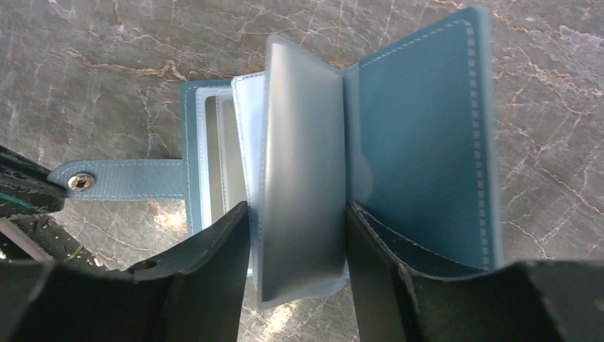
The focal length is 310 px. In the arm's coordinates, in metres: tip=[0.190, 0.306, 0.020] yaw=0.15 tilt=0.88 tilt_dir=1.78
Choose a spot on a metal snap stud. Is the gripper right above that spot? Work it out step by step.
Metal snap stud: at (80, 182)
Where the gripper would land: (298, 207)
Error right in the picture ≈ -0.096 m
Error up in the picture ≈ 0.014 m
Picture right, in the arm's axes = (cos(yaw), sin(yaw)) = (cos(0.15), sin(0.15)) = (0.989, 0.149)
Picture up, in the arm's axes = (-sin(yaw), cos(yaw)) = (-0.149, 0.989)
Move = error right × picture right + error up × picture up = -0.096 × (0.989, 0.149) + 0.014 × (-0.149, 0.989) = (-0.097, 0.000) m
Goal = tip + move = (0.190, 0.306) + (-0.097, 0.000) = (0.093, 0.306) m
Length of the move = √((-0.097)² + 0.000²) = 0.097 m
Lined up (within 0.02 m)? 0.097 ≥ 0.02, so no
